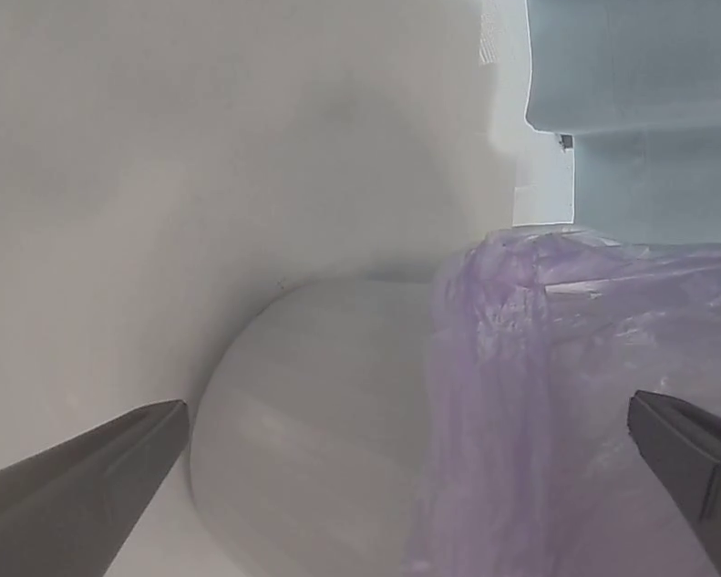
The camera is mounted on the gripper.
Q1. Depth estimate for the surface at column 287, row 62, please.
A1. 242 millimeters

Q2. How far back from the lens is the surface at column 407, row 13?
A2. 308 millimeters

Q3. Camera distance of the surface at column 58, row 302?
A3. 181 millimeters

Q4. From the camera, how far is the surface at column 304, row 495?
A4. 174 millimeters

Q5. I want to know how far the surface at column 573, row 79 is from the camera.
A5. 364 millimeters

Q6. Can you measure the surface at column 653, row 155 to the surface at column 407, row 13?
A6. 312 millimeters

